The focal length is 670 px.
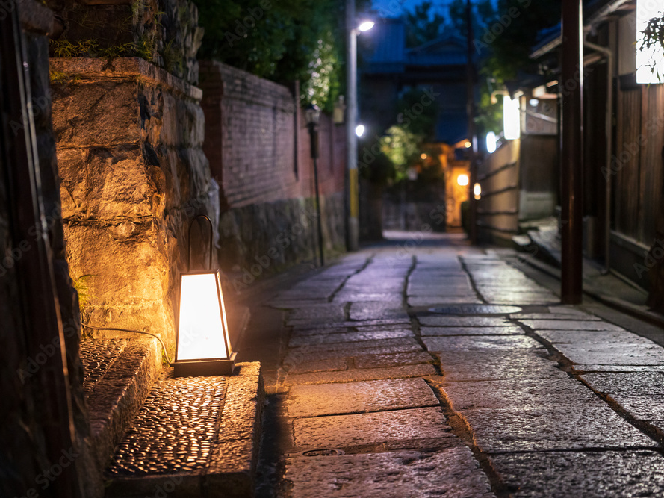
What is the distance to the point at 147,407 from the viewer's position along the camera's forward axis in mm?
3705

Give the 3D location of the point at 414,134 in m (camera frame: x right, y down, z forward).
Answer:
(4.16, -5.76, 33.33)

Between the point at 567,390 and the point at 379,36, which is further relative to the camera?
the point at 379,36

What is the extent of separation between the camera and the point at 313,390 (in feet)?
15.1

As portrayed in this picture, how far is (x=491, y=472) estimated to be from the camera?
315 centimetres

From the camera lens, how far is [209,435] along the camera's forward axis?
333 centimetres

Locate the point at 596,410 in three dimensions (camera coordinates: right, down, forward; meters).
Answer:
(1.57, 0.96, 3.92)

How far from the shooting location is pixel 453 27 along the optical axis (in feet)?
134

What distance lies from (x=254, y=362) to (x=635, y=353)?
3068mm

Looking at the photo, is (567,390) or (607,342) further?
(607,342)

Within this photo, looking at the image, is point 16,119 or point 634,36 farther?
point 634,36

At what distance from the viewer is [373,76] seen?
35341mm

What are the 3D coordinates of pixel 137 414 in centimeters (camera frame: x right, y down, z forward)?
(-104, 89, 358)

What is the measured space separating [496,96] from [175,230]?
16965 millimetres

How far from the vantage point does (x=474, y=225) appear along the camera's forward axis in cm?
2220

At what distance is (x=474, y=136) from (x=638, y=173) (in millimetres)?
13674

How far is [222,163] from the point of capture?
984 cm

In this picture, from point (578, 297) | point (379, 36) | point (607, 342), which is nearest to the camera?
point (607, 342)

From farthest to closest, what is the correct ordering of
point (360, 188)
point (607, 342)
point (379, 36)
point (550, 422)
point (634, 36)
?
point (379, 36) → point (360, 188) → point (634, 36) → point (607, 342) → point (550, 422)

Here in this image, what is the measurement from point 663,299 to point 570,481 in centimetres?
441

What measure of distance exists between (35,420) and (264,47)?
33.1ft

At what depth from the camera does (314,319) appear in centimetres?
716

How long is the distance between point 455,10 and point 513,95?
3090 cm
